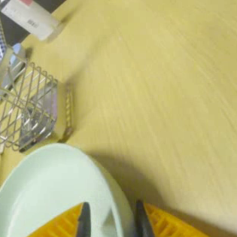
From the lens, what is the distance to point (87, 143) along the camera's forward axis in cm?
21.2

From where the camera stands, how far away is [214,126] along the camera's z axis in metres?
0.143

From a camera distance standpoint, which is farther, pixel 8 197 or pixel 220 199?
pixel 8 197

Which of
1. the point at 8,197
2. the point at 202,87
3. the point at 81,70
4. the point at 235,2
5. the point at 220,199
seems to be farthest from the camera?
the point at 81,70

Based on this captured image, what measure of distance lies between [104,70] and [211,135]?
158mm

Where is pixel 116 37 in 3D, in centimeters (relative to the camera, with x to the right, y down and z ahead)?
(-0.3, -11.7, 29.5)

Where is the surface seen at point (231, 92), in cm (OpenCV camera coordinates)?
(7.4, -1.9, 14.8)

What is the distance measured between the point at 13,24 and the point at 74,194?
80.1 centimetres

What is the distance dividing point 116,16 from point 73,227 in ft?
1.059

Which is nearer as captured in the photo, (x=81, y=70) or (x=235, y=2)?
(x=235, y=2)

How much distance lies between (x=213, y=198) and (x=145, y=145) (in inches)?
2.62

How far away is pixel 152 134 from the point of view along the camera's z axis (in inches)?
6.74

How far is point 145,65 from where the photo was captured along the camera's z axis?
0.223 m

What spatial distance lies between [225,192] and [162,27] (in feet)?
0.665

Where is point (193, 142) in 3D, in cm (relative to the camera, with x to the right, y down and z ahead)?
(4.6, 1.7, 14.6)

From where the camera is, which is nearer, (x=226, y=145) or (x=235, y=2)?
(x=226, y=145)

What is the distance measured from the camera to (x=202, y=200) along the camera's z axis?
12.1 centimetres

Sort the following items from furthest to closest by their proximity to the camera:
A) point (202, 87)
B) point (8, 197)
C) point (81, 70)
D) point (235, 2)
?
point (81, 70) → point (8, 197) → point (235, 2) → point (202, 87)

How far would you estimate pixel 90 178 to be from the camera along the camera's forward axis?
176 millimetres

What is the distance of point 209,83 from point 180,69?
0.114ft

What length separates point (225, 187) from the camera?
0.383 ft

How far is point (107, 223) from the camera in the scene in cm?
14.8

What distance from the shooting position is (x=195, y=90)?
6.62 inches
